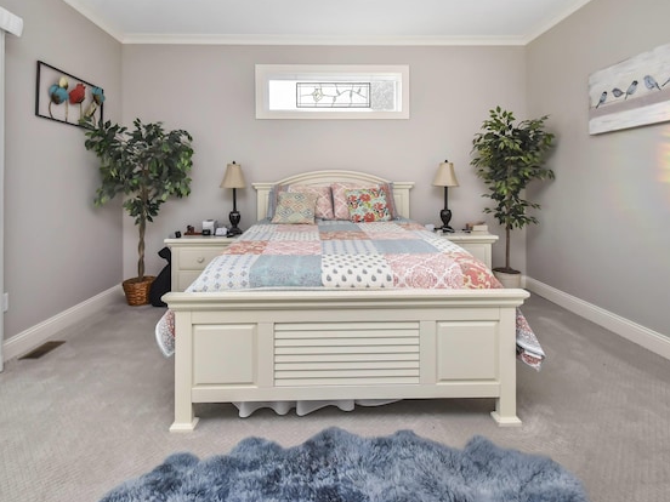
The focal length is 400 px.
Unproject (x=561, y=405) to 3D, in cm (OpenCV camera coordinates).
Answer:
(107, 73, 187)

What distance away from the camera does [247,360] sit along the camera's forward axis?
5.52 feet

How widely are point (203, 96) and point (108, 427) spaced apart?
3244 mm

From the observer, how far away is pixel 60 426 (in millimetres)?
1707

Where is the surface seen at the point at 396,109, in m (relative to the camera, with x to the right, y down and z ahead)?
(0.63, -1.45, 4.06)

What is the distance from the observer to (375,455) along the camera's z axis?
147 centimetres

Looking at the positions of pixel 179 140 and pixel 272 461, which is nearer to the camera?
pixel 272 461

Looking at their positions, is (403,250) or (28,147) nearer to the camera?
(403,250)

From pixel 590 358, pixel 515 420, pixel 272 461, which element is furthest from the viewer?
pixel 590 358

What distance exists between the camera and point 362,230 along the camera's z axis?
109 inches

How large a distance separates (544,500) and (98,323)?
316 centimetres

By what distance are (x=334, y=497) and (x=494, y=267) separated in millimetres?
3315

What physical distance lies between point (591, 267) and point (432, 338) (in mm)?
2176

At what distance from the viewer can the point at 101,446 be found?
156 centimetres

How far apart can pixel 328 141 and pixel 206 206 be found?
4.60ft

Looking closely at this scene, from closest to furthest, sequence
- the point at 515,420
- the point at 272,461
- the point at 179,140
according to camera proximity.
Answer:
the point at 272,461 → the point at 515,420 → the point at 179,140

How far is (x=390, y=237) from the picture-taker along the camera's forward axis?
2440 millimetres

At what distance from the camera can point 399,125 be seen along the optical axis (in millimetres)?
4053

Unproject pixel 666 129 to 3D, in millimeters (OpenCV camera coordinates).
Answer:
(2025, -744, 2413)

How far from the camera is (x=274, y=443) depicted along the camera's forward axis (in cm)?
156

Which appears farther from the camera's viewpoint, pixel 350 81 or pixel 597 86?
pixel 350 81

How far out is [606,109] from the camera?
288 cm

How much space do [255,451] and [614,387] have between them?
6.02 ft
